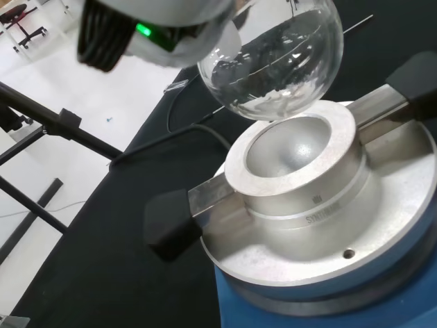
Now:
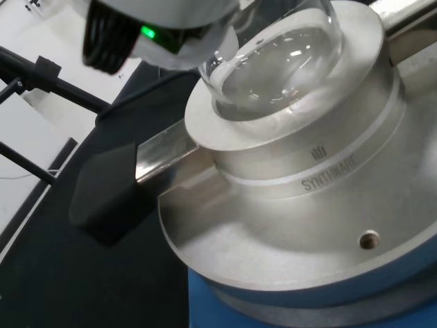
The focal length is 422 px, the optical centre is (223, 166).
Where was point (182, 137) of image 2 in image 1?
[223, 186]
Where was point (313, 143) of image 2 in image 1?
[313, 193]
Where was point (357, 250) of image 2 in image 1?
[341, 259]
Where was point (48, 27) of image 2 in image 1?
[37, 70]
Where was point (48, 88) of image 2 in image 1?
[69, 136]
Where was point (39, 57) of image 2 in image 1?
[63, 109]
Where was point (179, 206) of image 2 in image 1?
[217, 234]
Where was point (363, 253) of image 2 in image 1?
[345, 261]
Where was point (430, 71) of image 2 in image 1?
[386, 149]
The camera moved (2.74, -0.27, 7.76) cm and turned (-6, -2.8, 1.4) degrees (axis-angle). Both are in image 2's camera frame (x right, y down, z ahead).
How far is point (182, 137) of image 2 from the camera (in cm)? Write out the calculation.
Match in image 1: (223, 186)
Lens distortion: small
With the camera's turn undone = (223, 186) rotated by (6, 2.8, -1.4) degrees = (244, 142)
Parallax in x = 244 - 182 = 62 px
Pixels from centre = 244 - 223 = 21 px
Depth = (focal length * move right - pixels from centre * move ahead) / parallax = (422 * 2.74 - 21 * 7.76) / 62 = (1156.28 - 162.96) / 62 = 993.32 / 62 = 16.0 cm
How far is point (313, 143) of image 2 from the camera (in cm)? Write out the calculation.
Match in image 1: (313, 193)
Lens distortion: small
With the camera's turn undone = (313, 193) rotated by (6, 2.8, -1.4) degrees = (335, 146)
Parallax in x = 335 - 313 = 22 px
Pixels from centre = 335 - 223 = 112 px
Depth = (focal length * move right - pixels from centre * move ahead) / parallax = (422 * 2.74 - 112 * 7.76) / 22 = (1156.28 - 869.12) / 22 = 287.16 / 22 = 13.1 cm
